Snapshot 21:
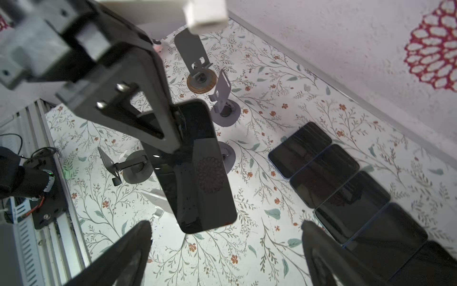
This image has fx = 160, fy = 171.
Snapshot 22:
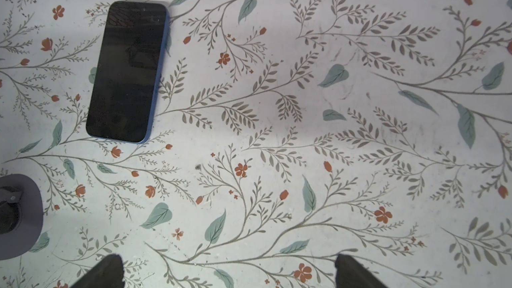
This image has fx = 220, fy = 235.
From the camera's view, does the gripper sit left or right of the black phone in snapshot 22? right
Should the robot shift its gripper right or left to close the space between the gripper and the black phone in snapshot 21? right
